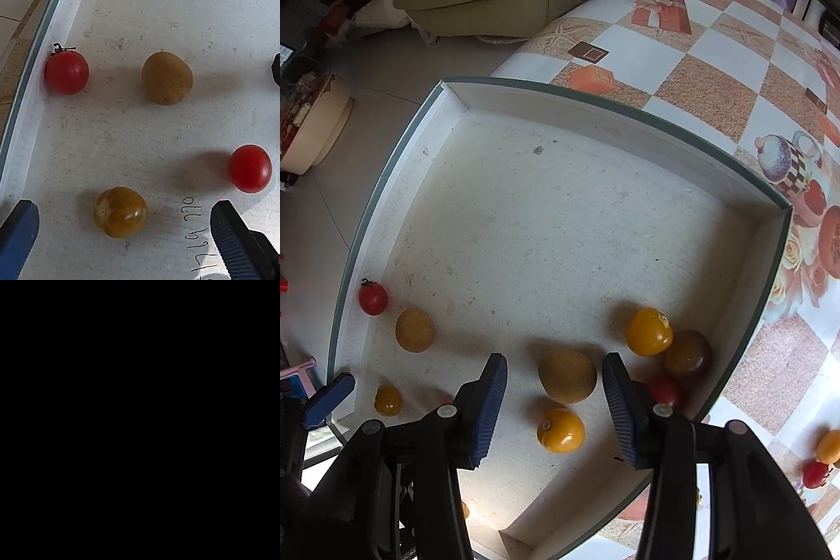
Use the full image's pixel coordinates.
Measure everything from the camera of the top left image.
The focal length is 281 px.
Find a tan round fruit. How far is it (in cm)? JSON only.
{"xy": [166, 77], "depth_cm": 12.2}
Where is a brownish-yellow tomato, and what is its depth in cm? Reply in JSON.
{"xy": [120, 213], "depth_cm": 11.3}
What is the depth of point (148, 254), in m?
0.13
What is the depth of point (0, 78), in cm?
15.4
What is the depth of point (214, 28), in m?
0.15
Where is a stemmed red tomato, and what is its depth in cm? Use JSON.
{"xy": [66, 72], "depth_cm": 12.9}
